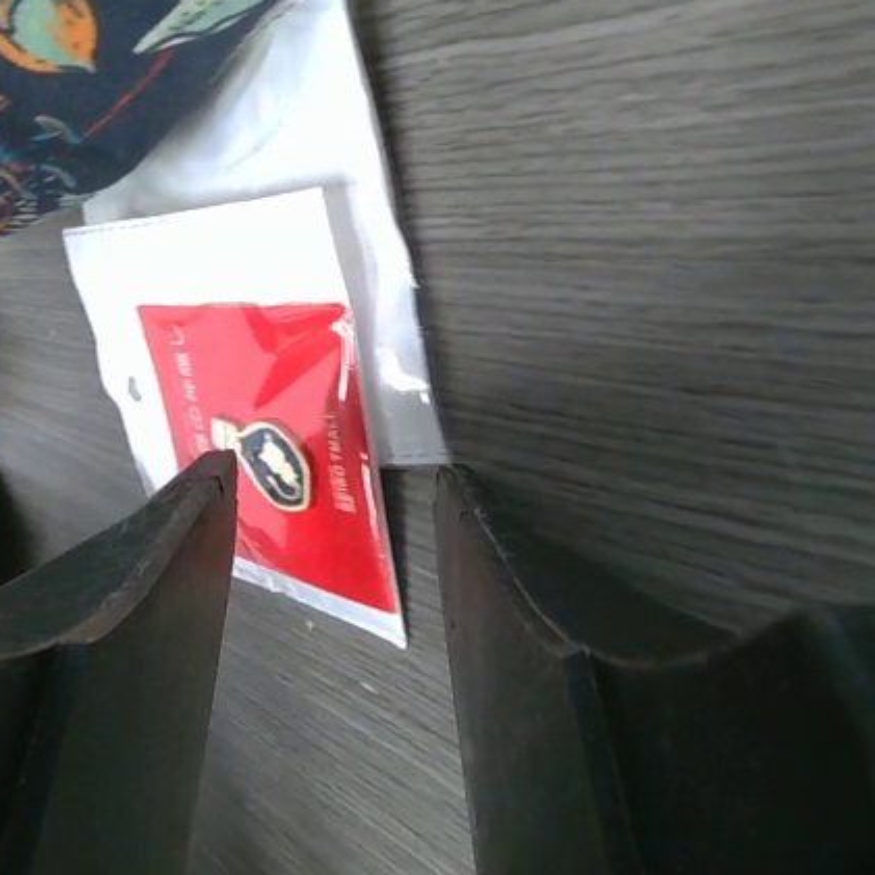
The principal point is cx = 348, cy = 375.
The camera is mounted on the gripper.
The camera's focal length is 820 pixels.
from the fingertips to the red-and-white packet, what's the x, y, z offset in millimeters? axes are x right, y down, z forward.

-26, -33, 31

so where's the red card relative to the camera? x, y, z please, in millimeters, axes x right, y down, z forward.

-19, 1, 175

